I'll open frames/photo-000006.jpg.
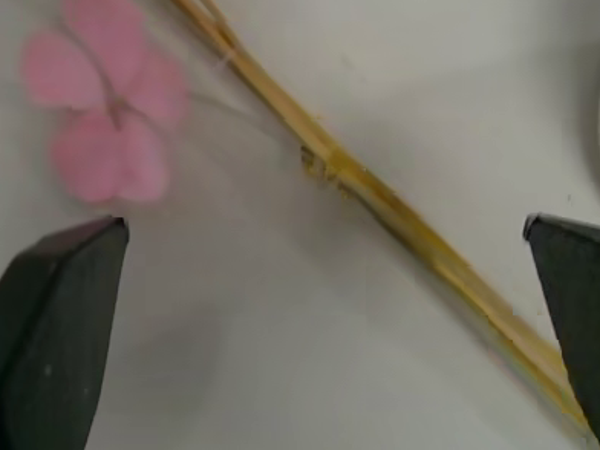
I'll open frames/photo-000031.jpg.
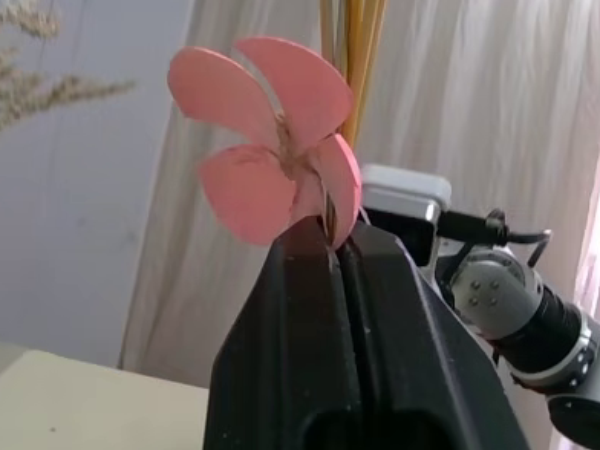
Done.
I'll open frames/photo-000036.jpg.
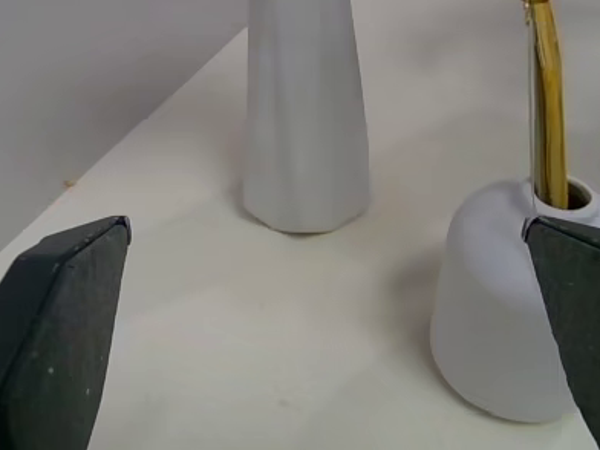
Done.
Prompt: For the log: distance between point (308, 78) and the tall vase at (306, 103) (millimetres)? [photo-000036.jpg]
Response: 13 millimeters

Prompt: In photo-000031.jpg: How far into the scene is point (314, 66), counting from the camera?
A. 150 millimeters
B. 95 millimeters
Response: B

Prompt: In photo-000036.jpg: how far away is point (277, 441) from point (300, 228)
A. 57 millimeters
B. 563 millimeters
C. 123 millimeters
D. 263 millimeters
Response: C

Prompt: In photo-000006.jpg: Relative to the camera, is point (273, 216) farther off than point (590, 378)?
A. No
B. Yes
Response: B

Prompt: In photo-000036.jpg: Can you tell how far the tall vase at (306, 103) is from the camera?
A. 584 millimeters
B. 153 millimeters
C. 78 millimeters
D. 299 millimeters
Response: D

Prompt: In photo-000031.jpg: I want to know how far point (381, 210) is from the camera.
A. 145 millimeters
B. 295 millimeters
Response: B

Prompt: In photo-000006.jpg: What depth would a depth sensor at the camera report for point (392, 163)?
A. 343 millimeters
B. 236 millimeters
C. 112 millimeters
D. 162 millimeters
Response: D

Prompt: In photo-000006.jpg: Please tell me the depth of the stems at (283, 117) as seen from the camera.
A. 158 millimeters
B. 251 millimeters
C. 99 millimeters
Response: A

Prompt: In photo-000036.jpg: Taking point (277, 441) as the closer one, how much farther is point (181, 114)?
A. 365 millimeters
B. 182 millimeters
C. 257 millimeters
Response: B

